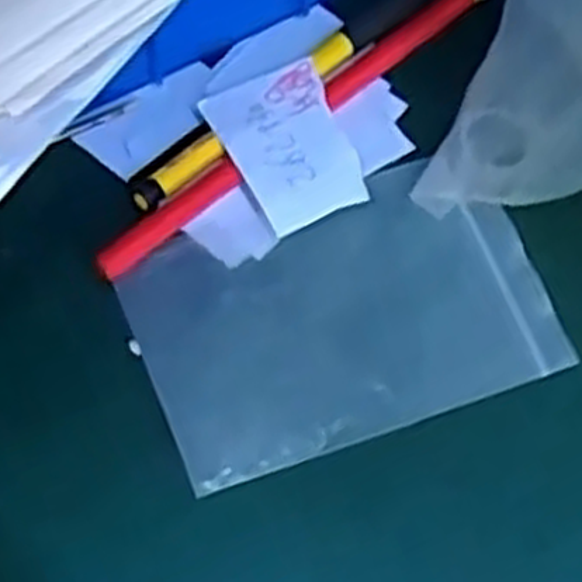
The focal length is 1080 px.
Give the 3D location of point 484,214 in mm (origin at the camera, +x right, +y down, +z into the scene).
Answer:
(61, -23, 347)

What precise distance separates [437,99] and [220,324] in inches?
4.12

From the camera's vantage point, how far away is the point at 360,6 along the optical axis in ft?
1.23

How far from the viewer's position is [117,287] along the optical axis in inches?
12.91

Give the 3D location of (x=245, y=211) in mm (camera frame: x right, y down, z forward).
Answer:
(-14, -24, 343)

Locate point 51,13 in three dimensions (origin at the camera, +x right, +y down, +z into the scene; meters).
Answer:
(-0.050, -0.058, 0.232)

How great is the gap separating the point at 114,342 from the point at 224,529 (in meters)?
0.07

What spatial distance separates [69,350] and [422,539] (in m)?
0.12

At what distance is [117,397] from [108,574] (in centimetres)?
5.3

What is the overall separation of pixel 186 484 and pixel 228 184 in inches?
3.78

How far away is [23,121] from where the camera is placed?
23.3 centimetres

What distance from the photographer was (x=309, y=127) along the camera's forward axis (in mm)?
351

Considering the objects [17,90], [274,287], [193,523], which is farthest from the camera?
[274,287]

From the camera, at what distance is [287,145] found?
0.35 m

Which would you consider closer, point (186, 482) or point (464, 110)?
point (186, 482)

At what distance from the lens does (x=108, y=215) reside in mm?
339

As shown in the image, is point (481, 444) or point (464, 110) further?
point (464, 110)

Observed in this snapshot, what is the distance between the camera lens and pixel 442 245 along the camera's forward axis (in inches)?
13.61

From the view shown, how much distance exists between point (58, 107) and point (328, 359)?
0.401ft

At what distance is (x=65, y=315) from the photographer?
1.069 feet

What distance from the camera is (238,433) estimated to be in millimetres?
313

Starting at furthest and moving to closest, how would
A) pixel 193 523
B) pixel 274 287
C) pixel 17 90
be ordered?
1. pixel 274 287
2. pixel 193 523
3. pixel 17 90

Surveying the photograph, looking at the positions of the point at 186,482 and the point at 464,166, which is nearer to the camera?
the point at 186,482
